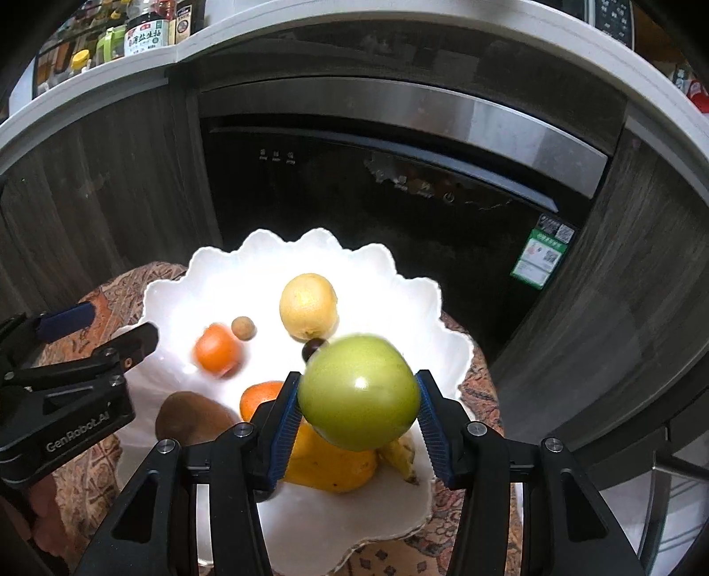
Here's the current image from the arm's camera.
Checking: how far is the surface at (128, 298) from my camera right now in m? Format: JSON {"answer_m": 0.276}
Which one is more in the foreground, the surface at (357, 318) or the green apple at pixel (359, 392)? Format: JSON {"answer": "green apple at pixel (359, 392)"}
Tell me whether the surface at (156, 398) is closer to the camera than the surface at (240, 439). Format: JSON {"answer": false}
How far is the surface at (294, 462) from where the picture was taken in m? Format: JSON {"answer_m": 0.152}
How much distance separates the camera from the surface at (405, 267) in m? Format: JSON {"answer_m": 0.363}
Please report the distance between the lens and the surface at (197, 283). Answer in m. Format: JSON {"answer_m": 0.235}
